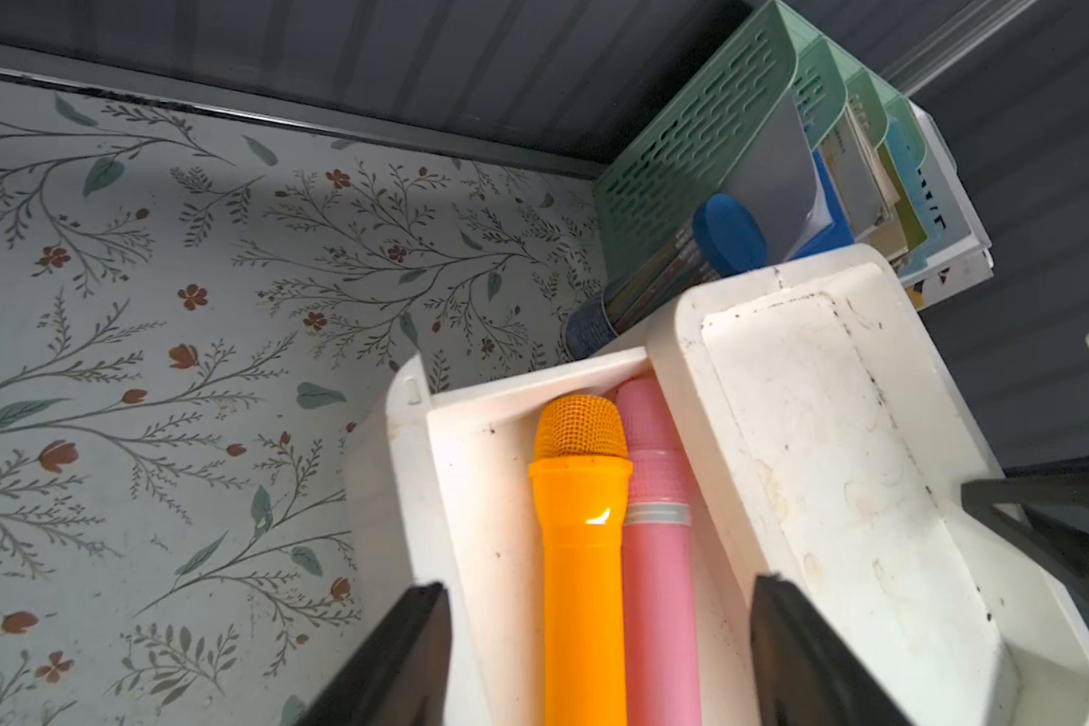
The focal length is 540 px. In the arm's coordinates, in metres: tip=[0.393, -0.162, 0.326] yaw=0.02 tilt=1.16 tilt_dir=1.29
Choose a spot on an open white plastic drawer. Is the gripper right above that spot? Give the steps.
Open white plastic drawer: pixel (468, 491)
Going straight down, the gripper lands at: (293, 669)
Offset right in the image ≈ 0.031 m
Offset up in the image ≈ 0.062 m
Image right, in the arm's axes = (cos(yaw), sin(yaw)) = (cos(0.02), sin(0.02)) = (1.000, 0.020)
Image up, in the arm's axes = (-sin(yaw), cos(yaw)) = (-0.020, 1.000)
Move = offset right × image right + offset up × image up = 0.031 × (1.000, 0.020) + 0.062 × (-0.020, 1.000) = (0.030, 0.063) m
New position = tip + move = (0.393, -0.162) + (0.030, 0.063) = (0.423, -0.099) m
Length of the move = √(0.030² + 0.063²) = 0.070 m
Lined up (within 0.02 m)? 0.070 ≥ 0.02, so no
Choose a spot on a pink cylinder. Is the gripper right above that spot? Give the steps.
Pink cylinder: pixel (659, 558)
Going straight down, the gripper lands at: (293, 669)
Offset right in the image ≈ 0.115 m
Offset up in the image ≈ 0.039 m
Image right, in the arm's axes = (cos(yaw), sin(yaw)) = (cos(0.02), sin(0.02)) = (1.000, 0.020)
Image up, in the arm's axes = (-sin(yaw), cos(yaw)) = (-0.020, 1.000)
Move = offset right × image right + offset up × image up = 0.115 × (1.000, 0.020) + 0.039 × (-0.020, 1.000) = (0.114, 0.041) m
New position = tip + move = (0.393, -0.162) + (0.114, 0.041) = (0.507, -0.121) m
Length of the move = √(0.114² + 0.041²) = 0.121 m
Lined up (within 0.02 m)? 0.121 ≥ 0.02, so no
